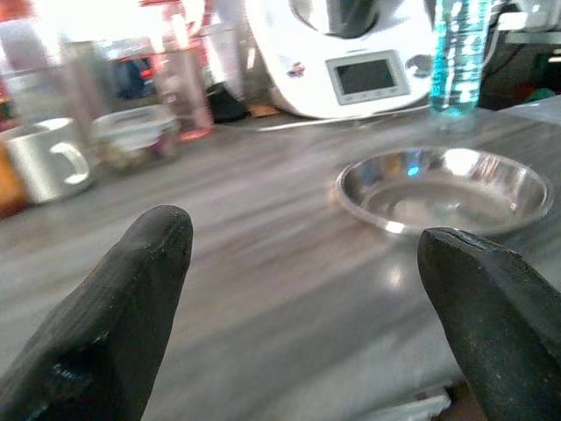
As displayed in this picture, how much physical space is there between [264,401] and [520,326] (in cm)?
14.2

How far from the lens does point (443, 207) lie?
0.955ft

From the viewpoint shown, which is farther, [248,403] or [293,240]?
[293,240]

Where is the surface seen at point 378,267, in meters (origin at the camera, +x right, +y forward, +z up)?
(0.067, 0.249, -0.042)

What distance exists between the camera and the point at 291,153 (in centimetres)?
47.9

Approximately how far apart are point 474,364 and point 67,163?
0.477m

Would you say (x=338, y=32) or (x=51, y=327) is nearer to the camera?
(x=51, y=327)

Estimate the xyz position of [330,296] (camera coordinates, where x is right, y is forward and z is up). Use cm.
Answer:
(3.0, 22.9, -5.7)

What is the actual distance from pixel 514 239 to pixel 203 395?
23.3cm

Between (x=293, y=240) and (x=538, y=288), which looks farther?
(x=293, y=240)

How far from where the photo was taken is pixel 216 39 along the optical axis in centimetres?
67.1

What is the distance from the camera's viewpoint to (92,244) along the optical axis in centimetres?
32.7

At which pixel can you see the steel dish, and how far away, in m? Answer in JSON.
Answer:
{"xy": [443, 189], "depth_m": 0.314}

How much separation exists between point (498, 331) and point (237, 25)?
2.457ft

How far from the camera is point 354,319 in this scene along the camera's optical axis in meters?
0.210

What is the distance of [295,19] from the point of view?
588 mm

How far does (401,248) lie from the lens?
26.2cm

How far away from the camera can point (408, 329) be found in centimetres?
19.9
